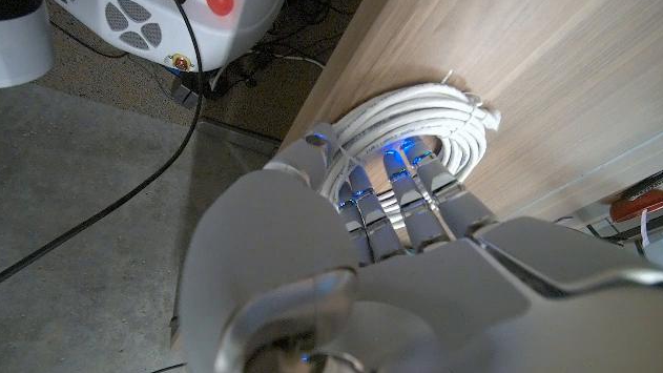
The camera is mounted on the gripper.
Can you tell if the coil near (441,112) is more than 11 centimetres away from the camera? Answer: Yes
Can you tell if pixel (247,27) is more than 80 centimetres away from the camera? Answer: No
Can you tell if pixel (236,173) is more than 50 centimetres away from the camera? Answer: Yes
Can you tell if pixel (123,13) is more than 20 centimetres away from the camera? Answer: Yes
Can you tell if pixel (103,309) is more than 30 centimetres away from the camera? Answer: Yes
